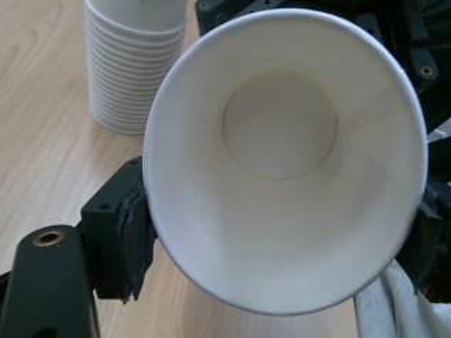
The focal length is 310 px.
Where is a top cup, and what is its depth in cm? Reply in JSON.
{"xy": [147, 17], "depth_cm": 20.1}
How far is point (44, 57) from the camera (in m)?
0.305
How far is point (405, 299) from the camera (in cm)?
23.9
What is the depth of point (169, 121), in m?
0.083
